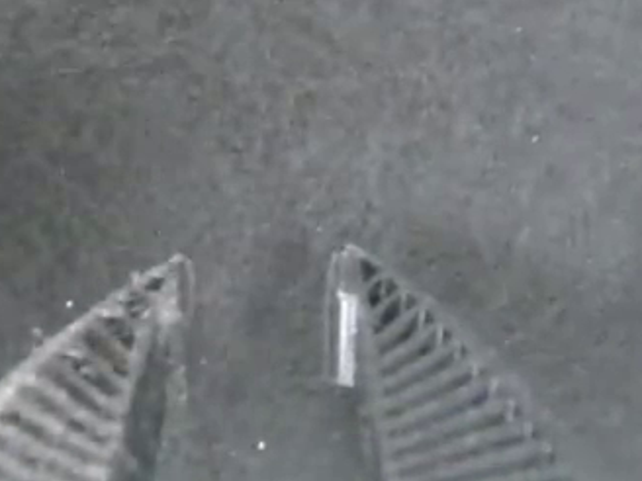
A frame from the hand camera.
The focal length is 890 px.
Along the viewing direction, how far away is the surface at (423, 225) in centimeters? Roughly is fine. around 14 cm
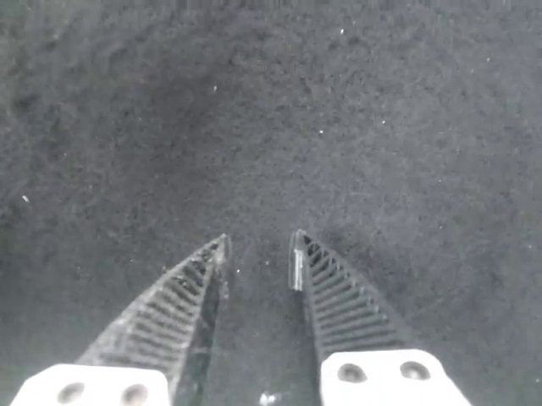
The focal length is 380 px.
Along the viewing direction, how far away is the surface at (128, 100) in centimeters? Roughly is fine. around 14 cm
